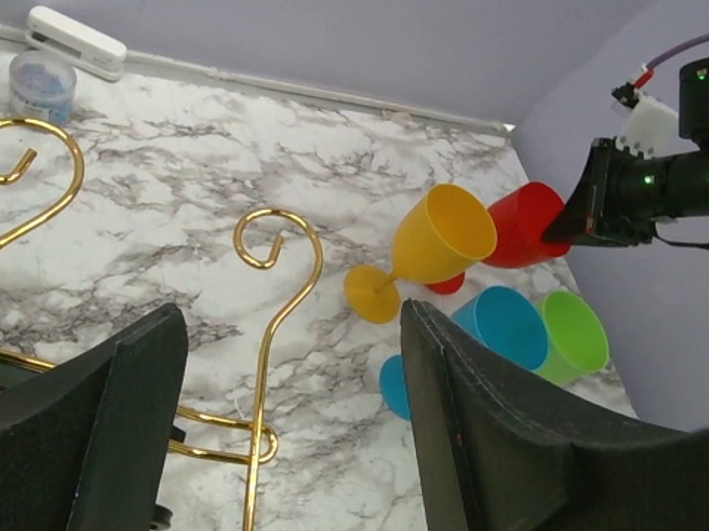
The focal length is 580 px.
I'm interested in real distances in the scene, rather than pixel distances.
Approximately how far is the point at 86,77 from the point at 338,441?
47.2 centimetres

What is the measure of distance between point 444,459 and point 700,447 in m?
0.07

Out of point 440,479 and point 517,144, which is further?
point 517,144

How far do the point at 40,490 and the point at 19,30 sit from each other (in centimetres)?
68.0

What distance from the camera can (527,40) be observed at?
85.2 cm

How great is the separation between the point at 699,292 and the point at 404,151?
434mm

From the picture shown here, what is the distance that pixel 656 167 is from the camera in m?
0.52

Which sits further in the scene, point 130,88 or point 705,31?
point 705,31

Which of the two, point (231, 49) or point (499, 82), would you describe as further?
point (499, 82)

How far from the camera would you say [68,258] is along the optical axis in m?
0.51

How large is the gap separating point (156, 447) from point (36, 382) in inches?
1.39

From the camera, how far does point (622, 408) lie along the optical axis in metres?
0.81

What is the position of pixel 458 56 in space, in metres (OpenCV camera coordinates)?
(0.150, -0.304, 0.841)

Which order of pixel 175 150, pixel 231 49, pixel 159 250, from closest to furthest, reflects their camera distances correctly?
pixel 159 250 < pixel 175 150 < pixel 231 49

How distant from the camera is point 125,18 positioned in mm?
633

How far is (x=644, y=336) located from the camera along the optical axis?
0.85 m

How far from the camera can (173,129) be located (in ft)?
2.10

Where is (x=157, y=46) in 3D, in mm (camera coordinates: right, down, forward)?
(-239, -266, 679)

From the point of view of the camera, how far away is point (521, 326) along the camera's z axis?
550mm

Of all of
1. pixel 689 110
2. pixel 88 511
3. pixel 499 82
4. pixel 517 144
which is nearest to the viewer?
pixel 88 511

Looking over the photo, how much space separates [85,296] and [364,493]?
31.5 cm

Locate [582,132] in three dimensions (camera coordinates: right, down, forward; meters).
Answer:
(0.364, -0.213, 0.938)

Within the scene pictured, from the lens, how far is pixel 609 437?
6.5 cm
